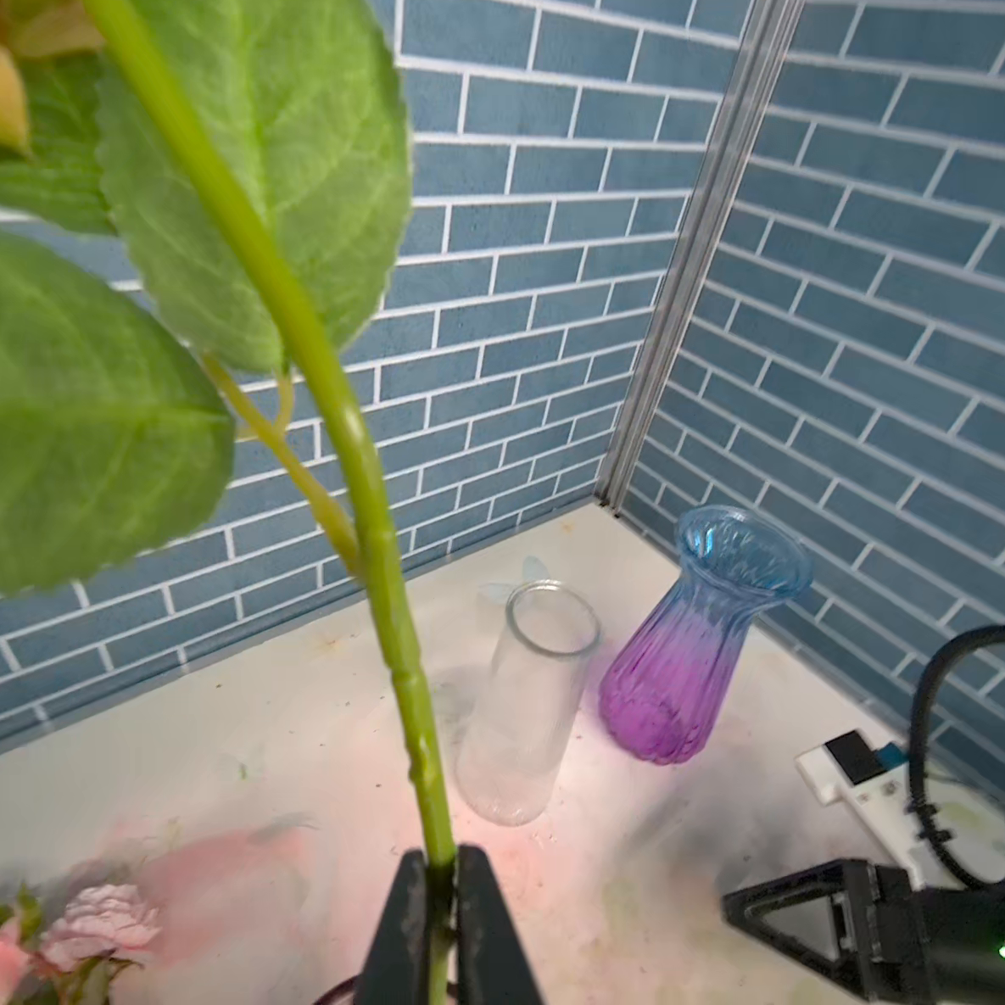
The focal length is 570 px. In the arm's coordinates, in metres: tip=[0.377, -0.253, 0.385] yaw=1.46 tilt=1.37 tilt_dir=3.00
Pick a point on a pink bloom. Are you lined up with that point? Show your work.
Pink bloom: at (108, 925)
Spot straight below the gripper: (443, 855)
Gap right in the image ~ -0.172 m
Gap up in the image ~ 0.095 m, after correcting for the viewing angle (in raw pixels, the point is below the landing spot)
Image right, in the arm's axes = (cos(yaw), sin(yaw)) = (cos(1.46), sin(1.46)) = (0.111, 0.994)
Image up, in the arm's axes = (-sin(yaw), cos(yaw)) = (-0.994, 0.111)
Move = gap right * image right + gap up * image up = -0.172 * (0.111, 0.994) + 0.095 * (-0.994, 0.111) = (-0.114, -0.160) m
Target = tip + move = (0.377, -0.253) + (-0.114, -0.160) = (0.263, -0.413) m
Length of the move = sqrt((-0.114)**2 + (-0.160)**2) = 0.196 m
Lined up (within 0.02 m)? 0.196 >= 0.02, so no
